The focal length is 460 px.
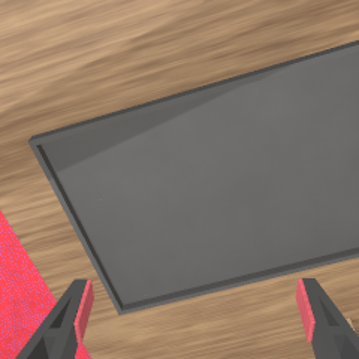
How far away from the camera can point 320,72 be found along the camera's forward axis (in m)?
0.40

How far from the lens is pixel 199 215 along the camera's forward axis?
0.47m

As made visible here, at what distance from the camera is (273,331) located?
55.1cm

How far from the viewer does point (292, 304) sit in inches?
20.89

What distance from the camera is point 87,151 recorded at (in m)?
0.44

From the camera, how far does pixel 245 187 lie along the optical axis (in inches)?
17.94

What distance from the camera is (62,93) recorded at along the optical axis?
418mm

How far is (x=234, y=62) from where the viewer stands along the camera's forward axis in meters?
0.40

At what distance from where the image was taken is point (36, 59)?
405mm
